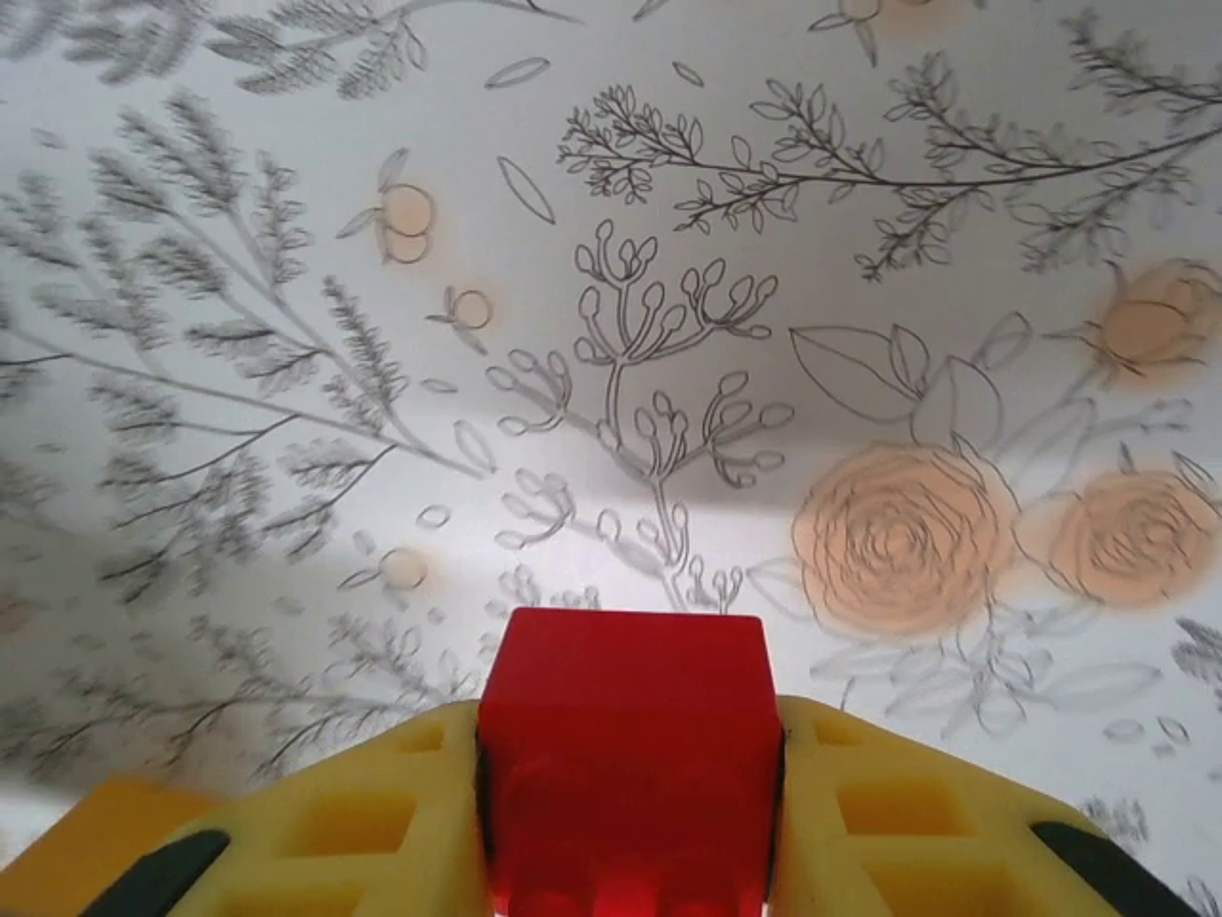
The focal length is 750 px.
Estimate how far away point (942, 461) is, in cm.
13.4
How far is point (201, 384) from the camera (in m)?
0.145
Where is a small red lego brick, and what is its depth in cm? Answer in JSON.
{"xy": [631, 725], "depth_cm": 7.8}
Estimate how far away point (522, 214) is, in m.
0.130
